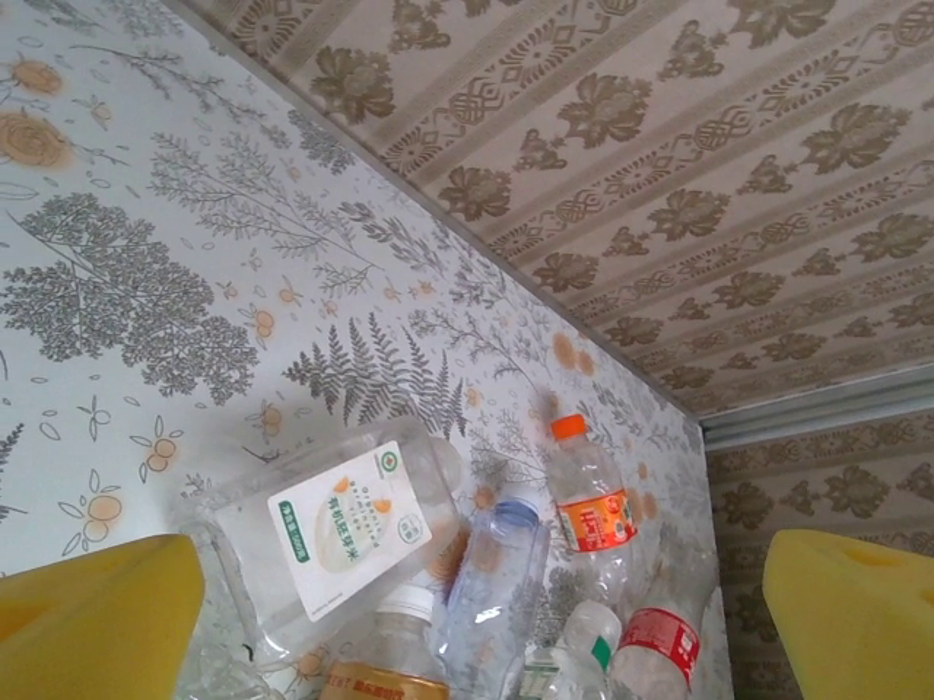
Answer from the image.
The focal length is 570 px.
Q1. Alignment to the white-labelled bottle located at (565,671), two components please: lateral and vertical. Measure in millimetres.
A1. right 61, down 291

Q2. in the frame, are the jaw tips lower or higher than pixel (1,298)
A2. lower

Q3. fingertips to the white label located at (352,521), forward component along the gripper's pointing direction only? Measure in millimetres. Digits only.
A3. 151

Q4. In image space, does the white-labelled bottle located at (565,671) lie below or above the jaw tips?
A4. below

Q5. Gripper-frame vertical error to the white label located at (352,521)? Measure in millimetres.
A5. down 131

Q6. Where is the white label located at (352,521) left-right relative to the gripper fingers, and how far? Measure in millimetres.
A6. left 63

